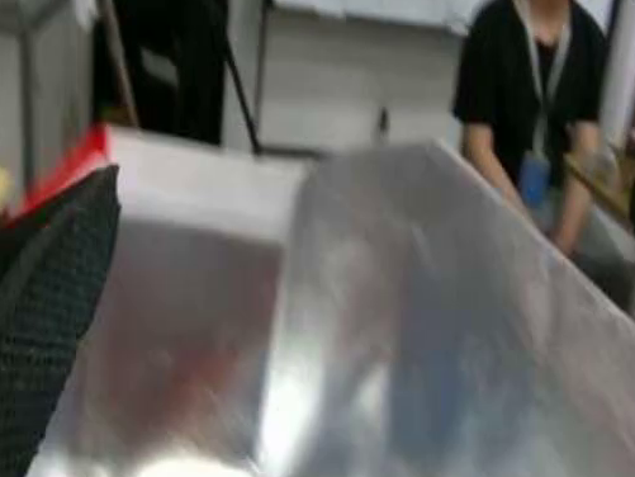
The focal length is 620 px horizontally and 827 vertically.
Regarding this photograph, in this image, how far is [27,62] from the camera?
5.104 feet

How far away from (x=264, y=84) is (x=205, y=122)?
468 millimetres

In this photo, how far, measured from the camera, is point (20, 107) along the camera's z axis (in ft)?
5.141

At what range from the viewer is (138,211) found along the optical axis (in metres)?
0.346

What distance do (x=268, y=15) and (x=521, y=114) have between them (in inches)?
42.56

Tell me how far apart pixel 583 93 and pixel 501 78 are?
263mm

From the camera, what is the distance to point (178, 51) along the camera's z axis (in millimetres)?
2400

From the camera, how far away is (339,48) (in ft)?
8.488

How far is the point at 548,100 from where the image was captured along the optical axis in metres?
1.735

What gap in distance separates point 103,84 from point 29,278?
8.321ft

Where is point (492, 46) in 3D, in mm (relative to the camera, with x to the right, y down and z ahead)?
(501, -413, 1715)

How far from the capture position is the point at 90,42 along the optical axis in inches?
92.77

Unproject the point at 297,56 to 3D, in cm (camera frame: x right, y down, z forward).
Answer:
(-8.5, -58.5, 257.8)

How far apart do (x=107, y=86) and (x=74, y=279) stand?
2522 millimetres

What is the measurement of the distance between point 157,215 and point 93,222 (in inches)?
9.80

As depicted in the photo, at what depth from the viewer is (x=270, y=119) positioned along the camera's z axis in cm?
265.9

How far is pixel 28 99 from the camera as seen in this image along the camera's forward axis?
1596 millimetres

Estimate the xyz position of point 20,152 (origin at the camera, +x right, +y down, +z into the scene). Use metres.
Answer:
(-0.783, -0.171, 1.609)
